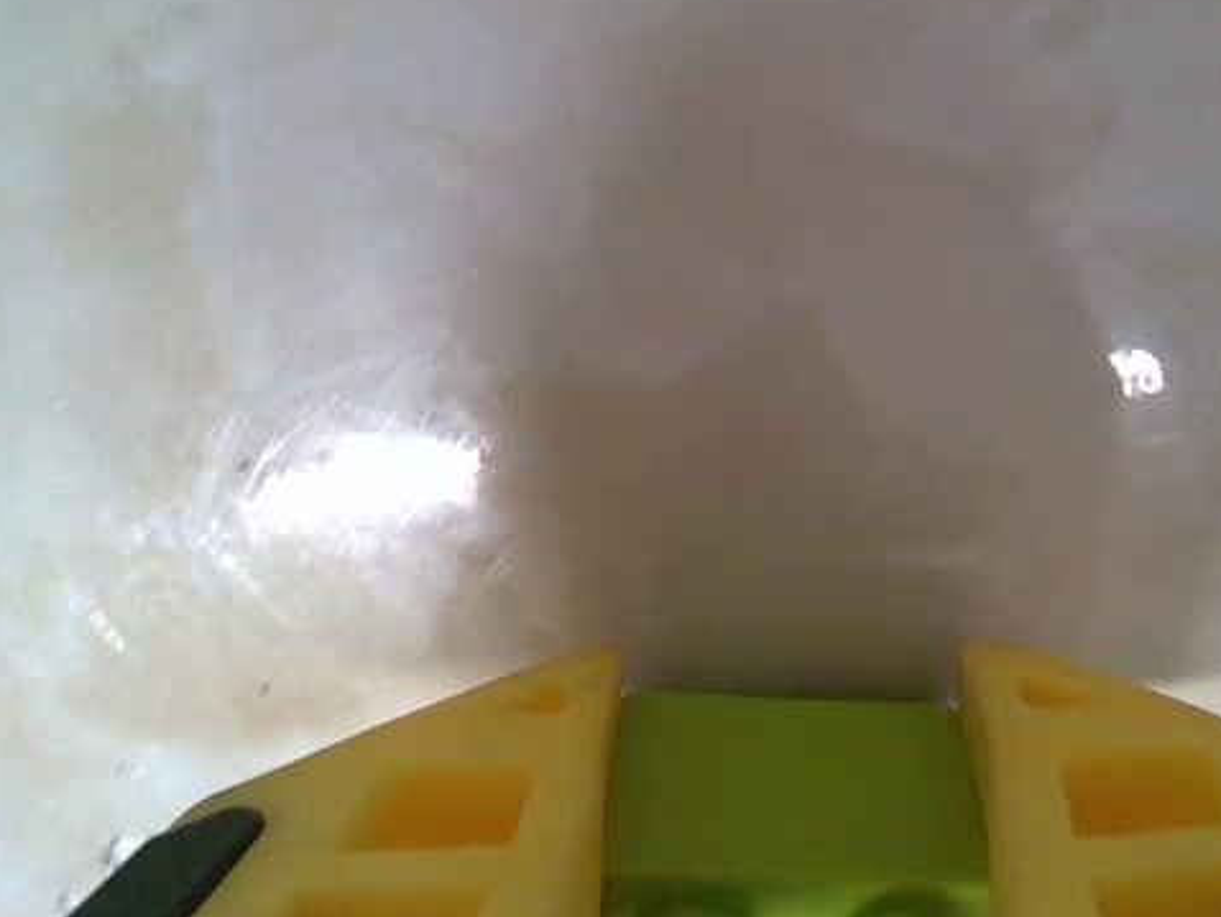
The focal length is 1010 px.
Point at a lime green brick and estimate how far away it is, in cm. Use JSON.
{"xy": [795, 770], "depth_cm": 8.2}
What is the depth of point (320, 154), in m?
0.076
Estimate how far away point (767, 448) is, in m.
0.087
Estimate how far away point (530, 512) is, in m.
0.090
